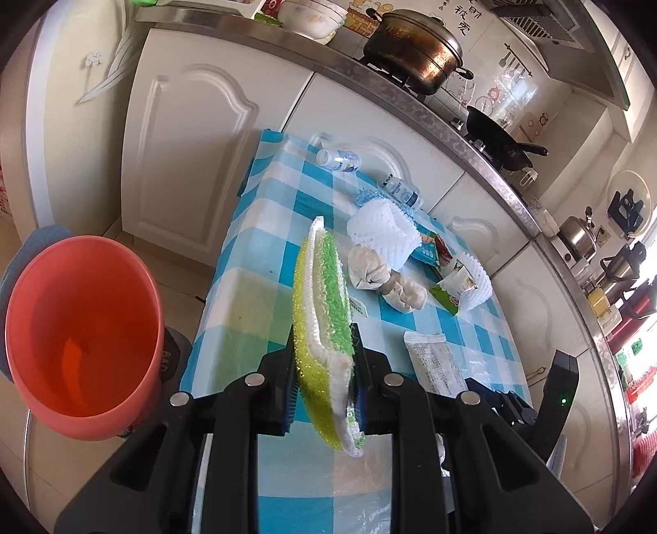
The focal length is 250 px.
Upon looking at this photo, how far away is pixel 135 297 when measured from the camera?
0.853 feet

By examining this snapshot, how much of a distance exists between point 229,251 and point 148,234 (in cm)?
63.6

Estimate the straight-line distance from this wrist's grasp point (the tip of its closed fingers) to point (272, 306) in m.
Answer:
0.078

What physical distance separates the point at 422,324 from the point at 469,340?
0.400 ft

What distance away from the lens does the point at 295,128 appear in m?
0.461

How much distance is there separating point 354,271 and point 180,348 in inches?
14.17

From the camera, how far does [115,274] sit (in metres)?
0.240

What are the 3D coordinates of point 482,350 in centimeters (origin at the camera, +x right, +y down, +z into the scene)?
(25.8, 13.5, 33.8)

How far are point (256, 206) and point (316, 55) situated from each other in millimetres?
324

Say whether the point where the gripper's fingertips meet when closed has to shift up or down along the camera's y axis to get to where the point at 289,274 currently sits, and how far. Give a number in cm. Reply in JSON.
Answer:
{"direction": "up", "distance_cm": 2.9}

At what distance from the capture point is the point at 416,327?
0.913 feet

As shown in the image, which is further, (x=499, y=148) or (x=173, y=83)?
(x=499, y=148)

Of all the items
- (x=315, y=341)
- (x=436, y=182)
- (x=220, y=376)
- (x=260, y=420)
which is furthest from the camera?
(x=436, y=182)

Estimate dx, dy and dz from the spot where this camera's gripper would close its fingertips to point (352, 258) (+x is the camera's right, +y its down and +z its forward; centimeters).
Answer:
(2.8, -4.4, 12.5)

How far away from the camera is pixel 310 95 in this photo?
409 mm

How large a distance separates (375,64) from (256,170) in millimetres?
509

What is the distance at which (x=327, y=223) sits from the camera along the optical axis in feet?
1.031

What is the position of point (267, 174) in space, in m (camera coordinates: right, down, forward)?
(-0.081, -0.131, 0.330)

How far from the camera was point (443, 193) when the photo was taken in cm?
56.2

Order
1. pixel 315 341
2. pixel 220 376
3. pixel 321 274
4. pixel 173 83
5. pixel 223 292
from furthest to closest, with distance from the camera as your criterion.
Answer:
1. pixel 173 83
2. pixel 223 292
3. pixel 220 376
4. pixel 321 274
5. pixel 315 341

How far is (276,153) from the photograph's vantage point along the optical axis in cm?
39.1

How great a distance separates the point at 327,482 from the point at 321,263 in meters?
0.146

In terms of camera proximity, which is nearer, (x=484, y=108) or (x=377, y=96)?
(x=377, y=96)

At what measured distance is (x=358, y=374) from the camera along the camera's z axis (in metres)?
0.085

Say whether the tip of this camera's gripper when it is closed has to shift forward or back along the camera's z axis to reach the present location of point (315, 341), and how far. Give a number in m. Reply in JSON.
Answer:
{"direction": "back", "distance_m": 0.045}

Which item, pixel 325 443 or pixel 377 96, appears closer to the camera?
pixel 325 443

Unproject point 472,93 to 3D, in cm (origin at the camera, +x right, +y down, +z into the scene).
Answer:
(63.0, -74.8, 74.3)
